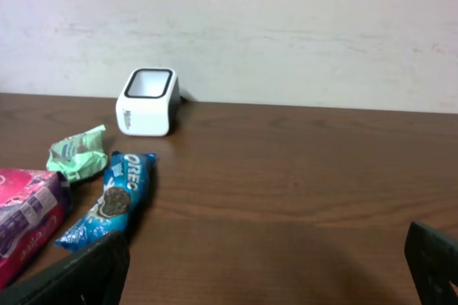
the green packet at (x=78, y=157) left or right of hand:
left
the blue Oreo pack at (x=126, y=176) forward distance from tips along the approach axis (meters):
0.199
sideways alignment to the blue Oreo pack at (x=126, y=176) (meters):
0.154 to the left
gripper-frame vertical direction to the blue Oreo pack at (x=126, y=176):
down
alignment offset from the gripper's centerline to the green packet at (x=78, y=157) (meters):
0.239 to the left, 0.083 down
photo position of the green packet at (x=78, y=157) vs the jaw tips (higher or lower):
higher
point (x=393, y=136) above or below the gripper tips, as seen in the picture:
above
